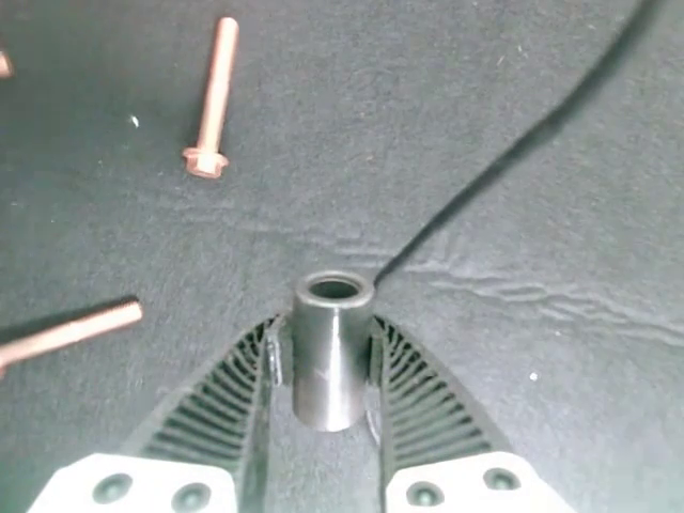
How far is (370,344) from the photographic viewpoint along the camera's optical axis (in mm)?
122

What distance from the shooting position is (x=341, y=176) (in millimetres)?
238

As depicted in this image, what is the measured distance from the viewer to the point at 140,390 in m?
0.236

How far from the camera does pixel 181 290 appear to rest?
0.767 ft

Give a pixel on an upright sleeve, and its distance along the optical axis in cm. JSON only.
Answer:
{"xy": [332, 358], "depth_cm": 11.6}

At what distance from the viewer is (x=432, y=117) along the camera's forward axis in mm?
241

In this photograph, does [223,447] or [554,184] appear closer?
[223,447]

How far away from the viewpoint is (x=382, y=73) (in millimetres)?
237

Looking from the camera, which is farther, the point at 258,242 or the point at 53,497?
the point at 258,242

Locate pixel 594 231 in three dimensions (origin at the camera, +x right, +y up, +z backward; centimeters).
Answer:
(13.4, 1.0, -25.5)

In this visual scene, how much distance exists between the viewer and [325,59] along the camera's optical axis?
23.3cm

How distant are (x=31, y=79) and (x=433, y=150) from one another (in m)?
0.190

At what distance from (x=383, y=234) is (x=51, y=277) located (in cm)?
15.7

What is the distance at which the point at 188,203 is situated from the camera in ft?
0.756

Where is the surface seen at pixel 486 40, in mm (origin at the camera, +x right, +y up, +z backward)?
(75, 105, -243)

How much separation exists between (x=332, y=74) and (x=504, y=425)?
0.198 metres

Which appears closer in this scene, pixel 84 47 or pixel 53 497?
pixel 53 497

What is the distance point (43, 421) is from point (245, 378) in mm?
185
